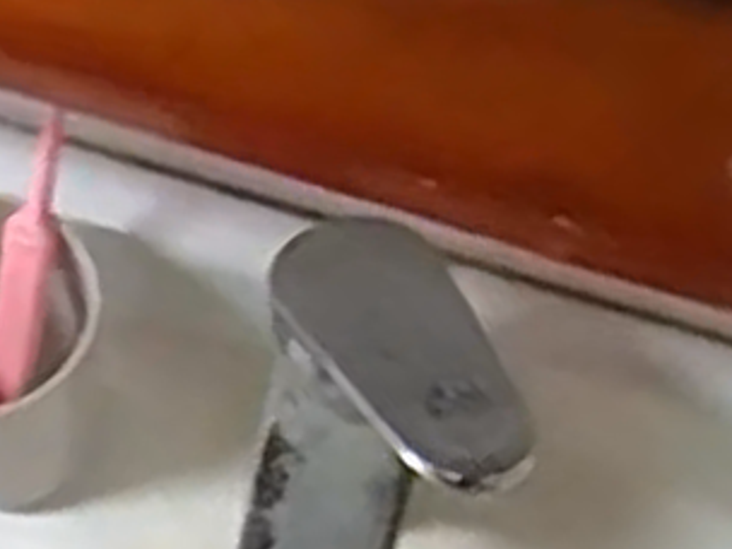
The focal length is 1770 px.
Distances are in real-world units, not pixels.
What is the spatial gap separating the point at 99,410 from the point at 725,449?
0.209 m

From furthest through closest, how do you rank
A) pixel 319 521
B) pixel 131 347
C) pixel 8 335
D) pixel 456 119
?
pixel 131 347, pixel 8 335, pixel 319 521, pixel 456 119

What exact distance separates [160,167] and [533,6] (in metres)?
0.269

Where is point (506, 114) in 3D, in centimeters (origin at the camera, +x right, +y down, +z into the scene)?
(2.5, -2.9, 32.1)

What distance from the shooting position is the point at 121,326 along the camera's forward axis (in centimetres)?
61.0

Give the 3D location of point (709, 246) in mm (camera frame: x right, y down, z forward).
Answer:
(61, -5, 321)

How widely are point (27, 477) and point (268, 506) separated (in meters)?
0.143

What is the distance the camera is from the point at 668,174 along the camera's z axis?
32.2 cm

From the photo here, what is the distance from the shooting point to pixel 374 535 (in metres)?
0.483

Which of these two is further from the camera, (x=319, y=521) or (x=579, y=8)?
(x=319, y=521)

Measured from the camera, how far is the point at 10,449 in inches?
23.26

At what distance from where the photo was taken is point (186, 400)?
625 mm

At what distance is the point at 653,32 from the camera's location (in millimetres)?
333

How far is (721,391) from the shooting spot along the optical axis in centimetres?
58.6

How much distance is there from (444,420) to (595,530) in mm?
187

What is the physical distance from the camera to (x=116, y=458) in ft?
1.980

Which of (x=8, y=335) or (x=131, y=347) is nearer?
(x=8, y=335)

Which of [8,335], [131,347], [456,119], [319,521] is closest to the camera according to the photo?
[456,119]

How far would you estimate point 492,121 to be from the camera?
12.60 inches

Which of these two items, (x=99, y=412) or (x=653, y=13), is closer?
(x=653, y=13)

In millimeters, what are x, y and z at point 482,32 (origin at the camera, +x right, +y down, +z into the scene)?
(21, -44, 325)

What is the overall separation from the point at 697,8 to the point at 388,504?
198 millimetres

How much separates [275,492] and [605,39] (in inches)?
7.71
